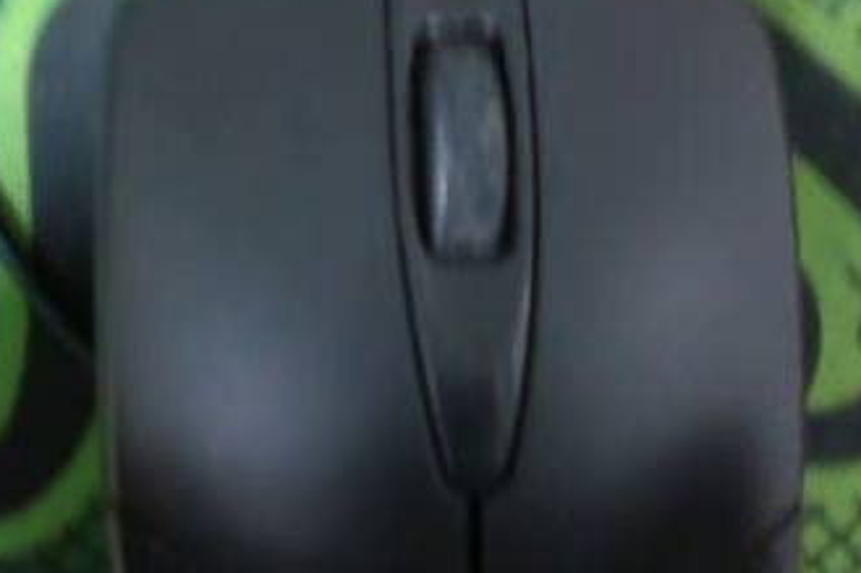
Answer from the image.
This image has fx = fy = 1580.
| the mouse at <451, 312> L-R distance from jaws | 0.5 in right |
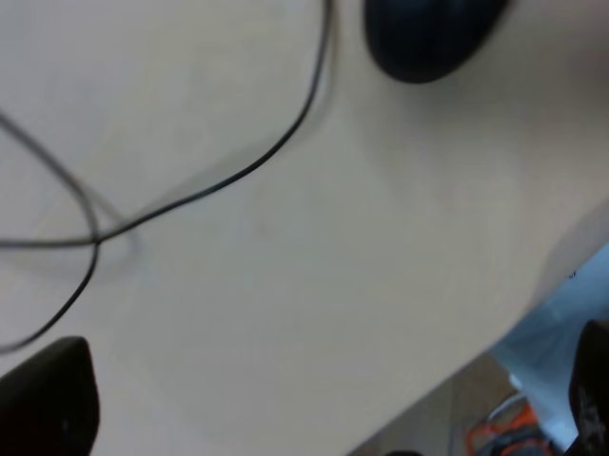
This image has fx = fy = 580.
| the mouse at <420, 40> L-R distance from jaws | 1.7 in right |
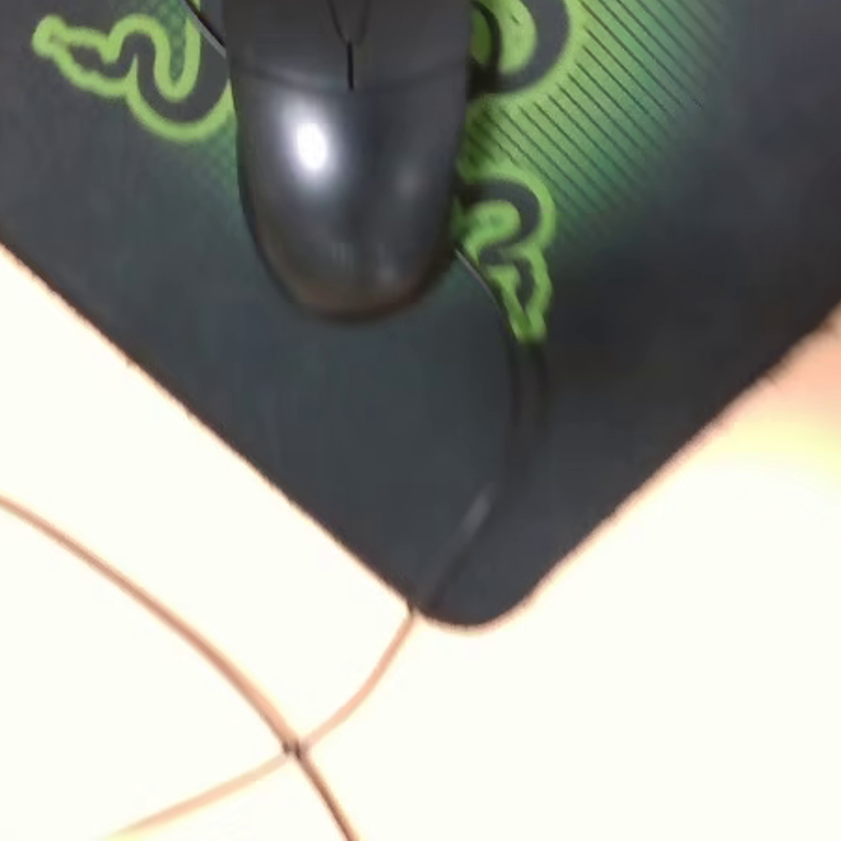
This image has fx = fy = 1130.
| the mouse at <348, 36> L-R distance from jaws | 0.4 in left |
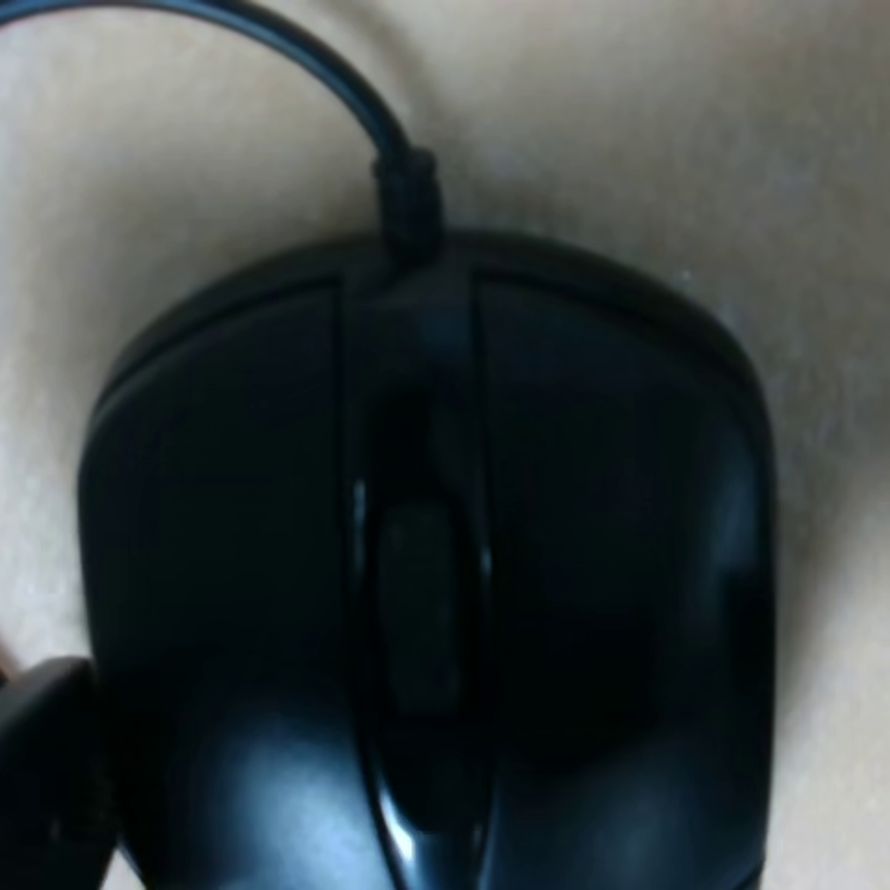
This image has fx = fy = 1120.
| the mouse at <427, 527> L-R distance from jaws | 0.5 in left |
